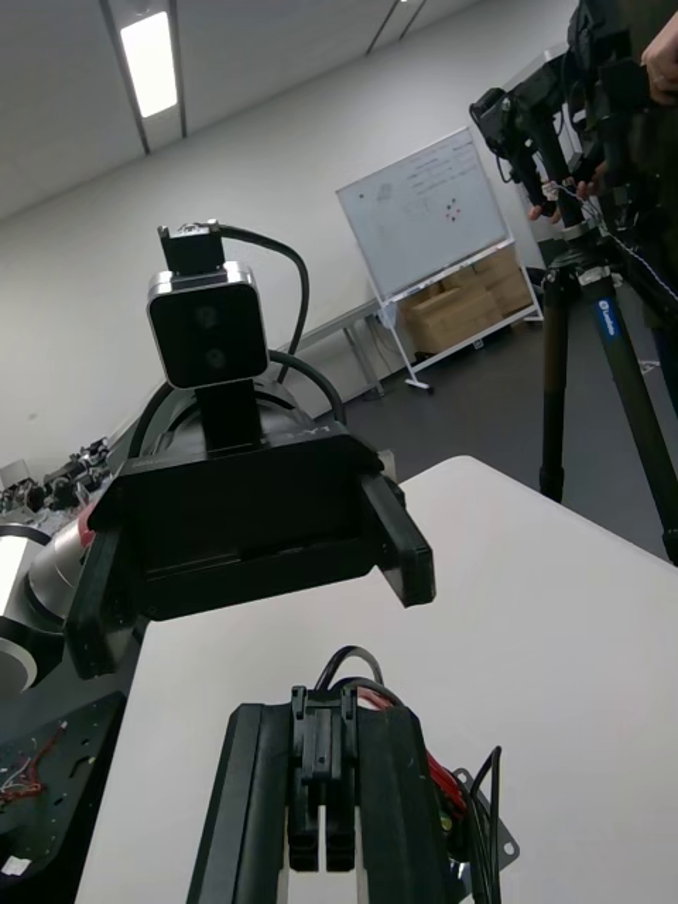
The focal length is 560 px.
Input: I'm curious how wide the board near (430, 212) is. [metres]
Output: About 1.16 m
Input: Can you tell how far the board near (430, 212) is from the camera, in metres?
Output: About 4.42 m
